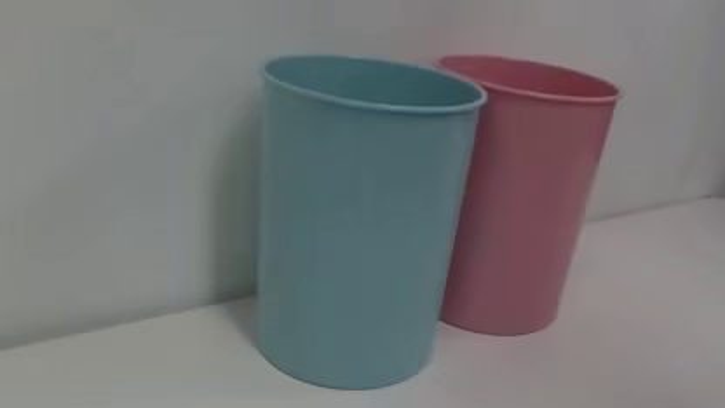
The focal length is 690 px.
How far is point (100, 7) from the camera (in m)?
0.459
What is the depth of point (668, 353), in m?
0.619
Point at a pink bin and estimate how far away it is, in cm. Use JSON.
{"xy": [532, 199], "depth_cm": 56.0}
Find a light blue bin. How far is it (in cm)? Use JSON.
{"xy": [358, 224], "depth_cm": 45.4}
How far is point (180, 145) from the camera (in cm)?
52.5
